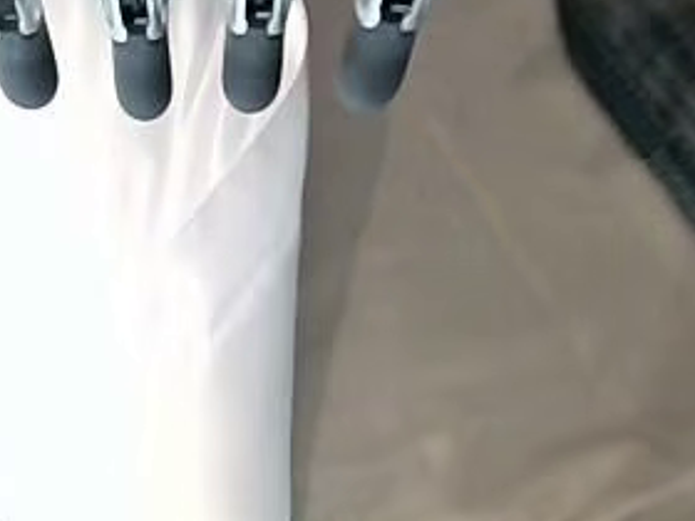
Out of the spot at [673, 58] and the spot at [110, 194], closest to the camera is the spot at [110, 194].
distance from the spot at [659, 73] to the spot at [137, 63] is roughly 655 mm
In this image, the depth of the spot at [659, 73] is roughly 728 mm.
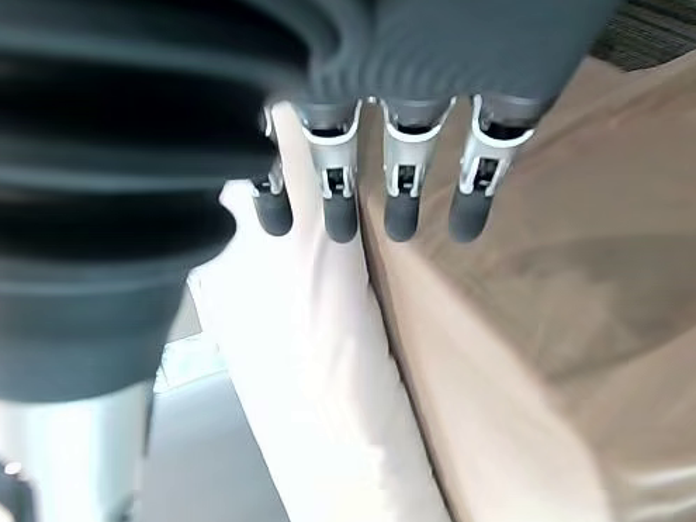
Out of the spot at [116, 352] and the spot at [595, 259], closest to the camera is the spot at [116, 352].
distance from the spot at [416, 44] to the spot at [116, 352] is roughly 65 mm
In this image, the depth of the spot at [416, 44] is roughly 74 mm.
